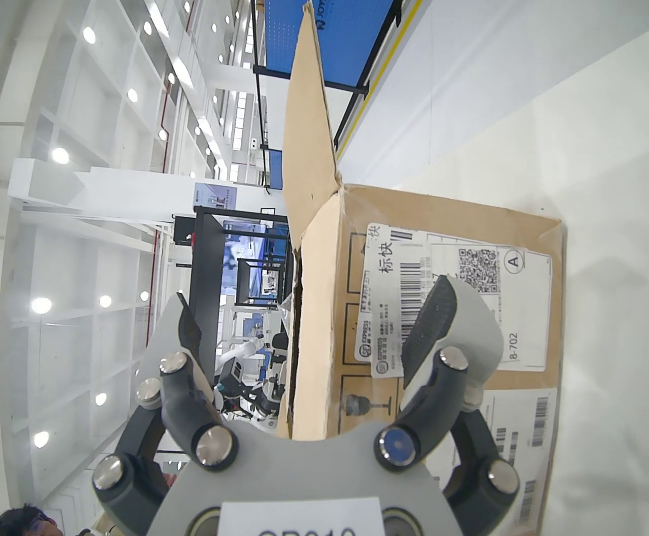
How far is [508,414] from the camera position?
160 mm

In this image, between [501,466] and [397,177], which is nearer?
[501,466]

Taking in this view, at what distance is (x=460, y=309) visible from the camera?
8.4 centimetres

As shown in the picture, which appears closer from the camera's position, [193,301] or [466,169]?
[466,169]

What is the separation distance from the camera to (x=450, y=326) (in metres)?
0.082

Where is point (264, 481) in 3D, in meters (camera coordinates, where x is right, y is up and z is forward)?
(-0.012, -0.050, 0.059)

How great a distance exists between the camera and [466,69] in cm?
104.7

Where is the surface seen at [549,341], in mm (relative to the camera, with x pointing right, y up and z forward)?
(163, -45, 160)

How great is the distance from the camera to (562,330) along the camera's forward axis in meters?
0.160

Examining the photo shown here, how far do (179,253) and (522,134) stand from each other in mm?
6220

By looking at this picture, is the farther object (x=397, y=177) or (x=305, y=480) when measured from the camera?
(x=397, y=177)

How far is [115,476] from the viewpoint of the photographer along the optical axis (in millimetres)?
61

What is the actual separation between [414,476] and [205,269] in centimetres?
92.6

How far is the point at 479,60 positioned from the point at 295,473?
153.7 cm

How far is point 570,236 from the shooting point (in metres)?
0.150

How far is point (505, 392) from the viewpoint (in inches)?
6.29

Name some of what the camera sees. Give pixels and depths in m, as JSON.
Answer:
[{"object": "labelled wall", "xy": [528, 314], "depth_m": 0.161}]

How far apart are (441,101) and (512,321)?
1.560m
